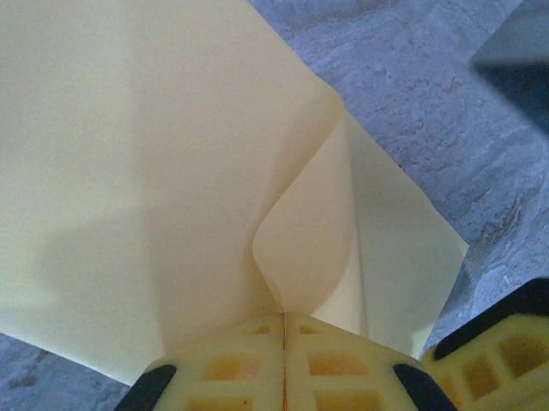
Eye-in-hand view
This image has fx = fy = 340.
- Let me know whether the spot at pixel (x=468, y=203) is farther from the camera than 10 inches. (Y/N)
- N
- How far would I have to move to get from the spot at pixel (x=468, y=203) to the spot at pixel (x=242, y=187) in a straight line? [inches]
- 3.9 inches
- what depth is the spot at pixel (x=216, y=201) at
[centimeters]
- 8.8 centimeters
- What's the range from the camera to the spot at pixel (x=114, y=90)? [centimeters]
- 7.6 centimeters
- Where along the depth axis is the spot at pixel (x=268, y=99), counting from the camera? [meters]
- 0.094 meters
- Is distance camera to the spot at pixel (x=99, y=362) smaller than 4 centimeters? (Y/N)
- N
